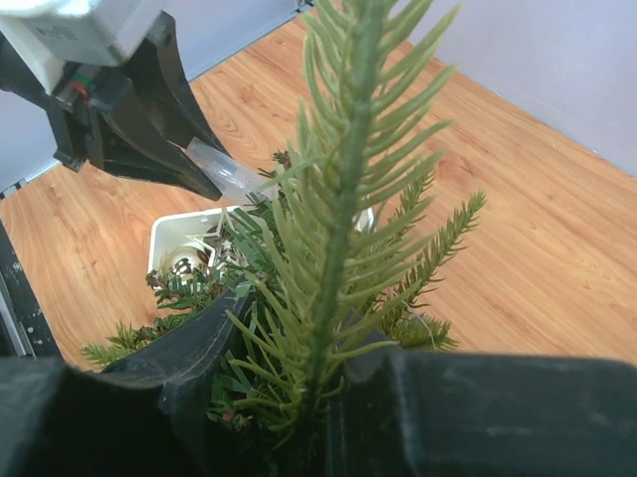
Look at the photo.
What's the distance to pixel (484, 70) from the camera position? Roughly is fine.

65 centimeters

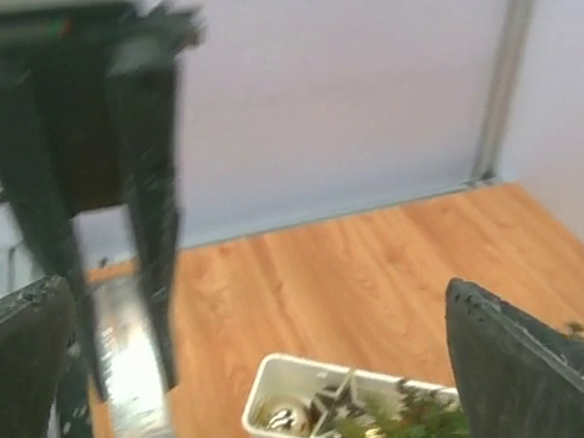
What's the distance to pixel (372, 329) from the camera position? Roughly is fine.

79 centimeters

